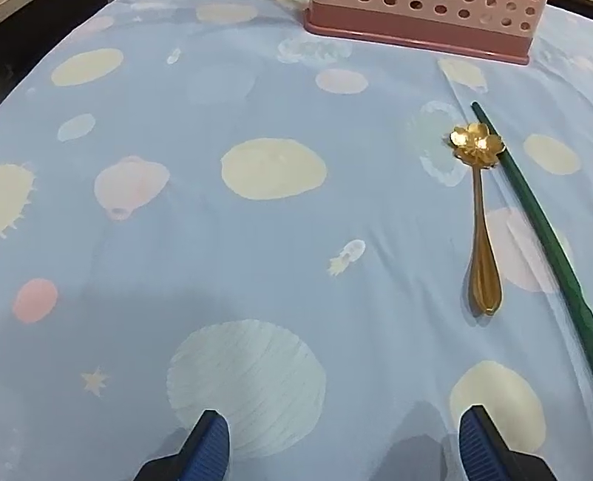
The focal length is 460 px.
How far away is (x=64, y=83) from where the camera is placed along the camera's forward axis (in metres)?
0.264

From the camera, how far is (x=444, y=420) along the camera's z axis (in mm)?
125

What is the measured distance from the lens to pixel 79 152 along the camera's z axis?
0.692 feet

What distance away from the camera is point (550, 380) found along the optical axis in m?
0.133

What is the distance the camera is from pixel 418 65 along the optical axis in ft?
0.923

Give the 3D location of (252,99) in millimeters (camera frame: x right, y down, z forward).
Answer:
(-25, -78, 242)

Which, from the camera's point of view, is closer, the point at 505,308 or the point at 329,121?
the point at 505,308

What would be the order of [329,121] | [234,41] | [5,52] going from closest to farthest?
[329,121], [234,41], [5,52]

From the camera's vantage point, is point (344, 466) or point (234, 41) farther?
point (234, 41)

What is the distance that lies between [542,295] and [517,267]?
0.016 m

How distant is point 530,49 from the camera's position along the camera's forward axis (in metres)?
0.336

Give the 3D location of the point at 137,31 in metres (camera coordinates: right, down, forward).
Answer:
(-0.126, -0.165, 0.314)

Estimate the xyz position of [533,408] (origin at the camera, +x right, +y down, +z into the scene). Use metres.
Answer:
(0.077, 0.054, 0.126)

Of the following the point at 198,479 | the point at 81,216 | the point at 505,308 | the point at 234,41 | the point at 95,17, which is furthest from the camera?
the point at 95,17

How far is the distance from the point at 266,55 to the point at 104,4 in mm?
553

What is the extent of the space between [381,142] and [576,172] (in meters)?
0.111

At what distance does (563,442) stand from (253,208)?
0.475 feet

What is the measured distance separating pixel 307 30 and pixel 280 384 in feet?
0.889

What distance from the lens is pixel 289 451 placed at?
119 millimetres

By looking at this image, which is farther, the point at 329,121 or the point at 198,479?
the point at 329,121

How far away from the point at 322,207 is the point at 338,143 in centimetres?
4.7

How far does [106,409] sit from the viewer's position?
12.5 centimetres

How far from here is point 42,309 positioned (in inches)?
5.85
